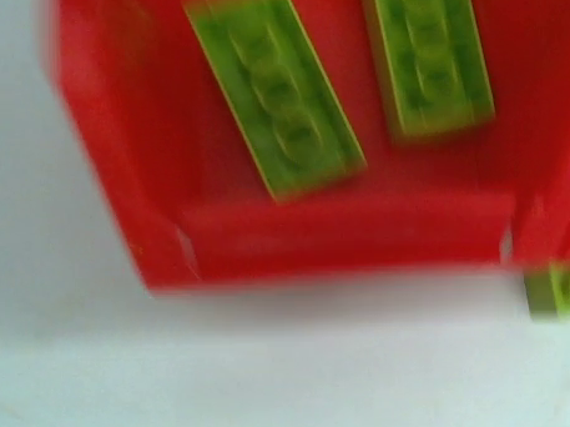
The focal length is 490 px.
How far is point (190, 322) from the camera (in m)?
0.167
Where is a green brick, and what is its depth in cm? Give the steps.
Position in the image: (297, 131)
Edge pixels: (231, 106), (320, 65)
Apparent size = sqrt((320 - 231)**2 + (106 - 65)**2) = 98 px
Real size ~ 3.1 cm
Distance from the camera = focal length * real size / apparent size = 490 * 3.1 / 98 = 15.5 cm
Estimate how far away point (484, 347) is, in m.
0.177
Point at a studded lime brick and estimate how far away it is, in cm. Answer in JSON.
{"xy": [560, 290], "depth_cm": 16.1}
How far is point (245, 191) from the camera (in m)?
0.170
